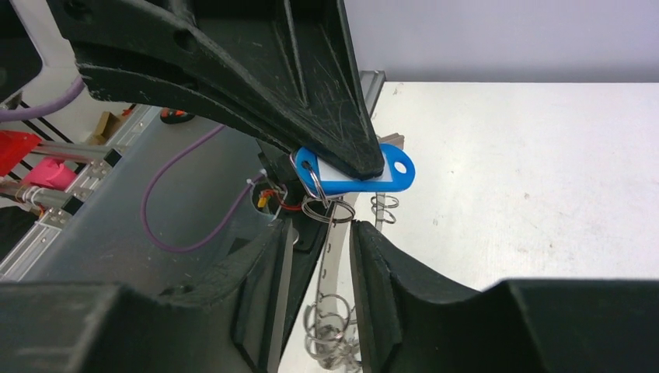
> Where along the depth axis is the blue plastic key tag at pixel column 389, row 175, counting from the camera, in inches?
5.2 inches
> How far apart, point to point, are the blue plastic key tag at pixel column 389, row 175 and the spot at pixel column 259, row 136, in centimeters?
5.4 centimeters
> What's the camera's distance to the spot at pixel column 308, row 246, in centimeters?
46.0 centimeters
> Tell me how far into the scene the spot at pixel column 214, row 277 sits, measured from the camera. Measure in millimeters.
83 millimeters
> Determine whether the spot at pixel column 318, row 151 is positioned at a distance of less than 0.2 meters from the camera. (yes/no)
yes
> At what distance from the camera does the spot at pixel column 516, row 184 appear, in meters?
0.445 meters
